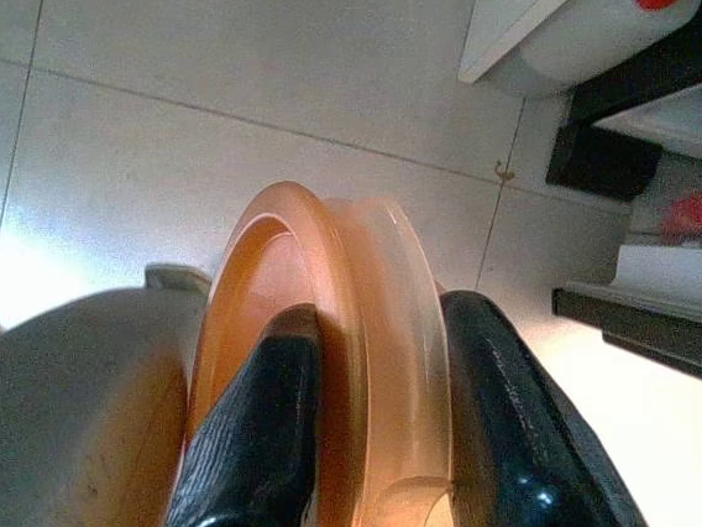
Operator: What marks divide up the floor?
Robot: Thin dark tile lines
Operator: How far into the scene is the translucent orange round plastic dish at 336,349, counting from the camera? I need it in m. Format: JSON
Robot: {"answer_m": 0.084}
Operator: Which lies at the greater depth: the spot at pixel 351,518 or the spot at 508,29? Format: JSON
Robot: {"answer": "spot at 508,29"}
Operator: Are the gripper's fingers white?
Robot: No, they're black
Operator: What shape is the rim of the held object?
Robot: The rim is round.
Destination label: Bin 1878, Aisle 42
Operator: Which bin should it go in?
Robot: Bin 1878
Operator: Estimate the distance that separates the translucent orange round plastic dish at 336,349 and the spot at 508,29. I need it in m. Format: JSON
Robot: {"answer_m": 0.495}
